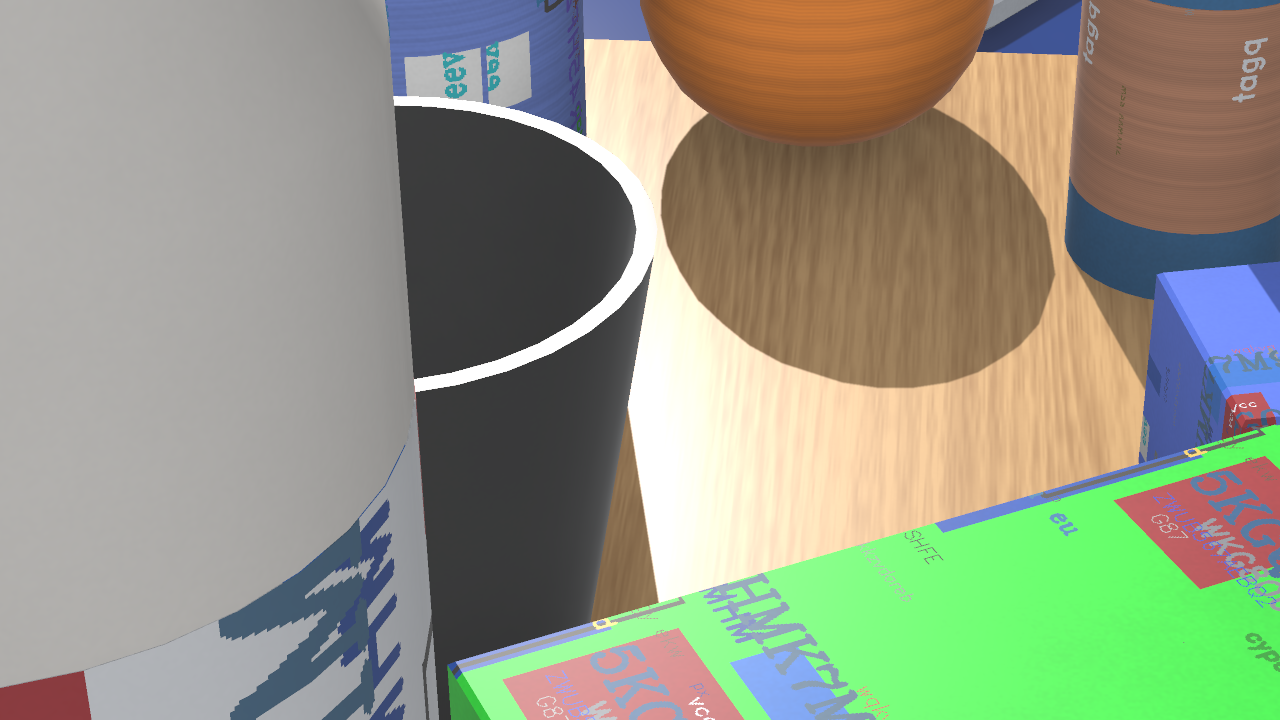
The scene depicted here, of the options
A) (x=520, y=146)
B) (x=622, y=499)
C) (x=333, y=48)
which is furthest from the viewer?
(x=622, y=499)

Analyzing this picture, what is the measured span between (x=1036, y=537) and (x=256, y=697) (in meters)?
0.156

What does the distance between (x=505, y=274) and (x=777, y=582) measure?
0.352ft

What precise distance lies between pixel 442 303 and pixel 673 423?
0.065 m

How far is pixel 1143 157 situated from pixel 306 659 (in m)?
0.315

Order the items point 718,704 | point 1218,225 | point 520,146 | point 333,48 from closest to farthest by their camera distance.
point 333,48
point 718,704
point 520,146
point 1218,225

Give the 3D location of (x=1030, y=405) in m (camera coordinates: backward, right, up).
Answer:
(-0.515, 0.069, -0.008)

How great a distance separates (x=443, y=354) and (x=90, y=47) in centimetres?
26.0

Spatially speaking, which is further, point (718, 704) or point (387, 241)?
point (718, 704)

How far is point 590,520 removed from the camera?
0.427 m

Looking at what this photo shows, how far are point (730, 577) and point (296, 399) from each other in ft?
0.826

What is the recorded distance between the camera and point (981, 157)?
587 millimetres

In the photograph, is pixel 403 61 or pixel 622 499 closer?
pixel 622 499

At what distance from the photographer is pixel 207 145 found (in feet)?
0.701

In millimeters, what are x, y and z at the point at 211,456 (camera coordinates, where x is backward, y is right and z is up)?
(-224, -33, -7)

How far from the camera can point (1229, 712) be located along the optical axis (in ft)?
1.126

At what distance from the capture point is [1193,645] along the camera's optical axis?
35.3cm

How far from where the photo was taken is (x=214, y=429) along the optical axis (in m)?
0.223

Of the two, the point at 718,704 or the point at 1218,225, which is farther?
the point at 1218,225

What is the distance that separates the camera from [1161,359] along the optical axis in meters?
0.479

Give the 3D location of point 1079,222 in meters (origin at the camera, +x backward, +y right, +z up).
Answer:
(-0.548, 0.082, 0.026)

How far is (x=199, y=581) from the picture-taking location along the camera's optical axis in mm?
229

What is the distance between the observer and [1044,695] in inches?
13.63
